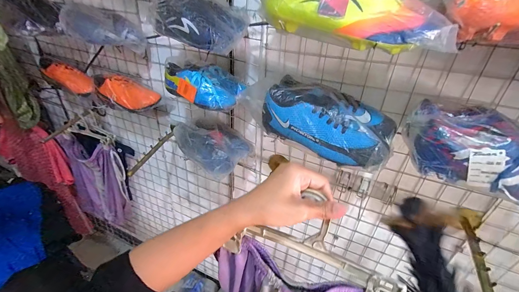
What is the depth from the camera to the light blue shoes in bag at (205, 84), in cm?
58.2
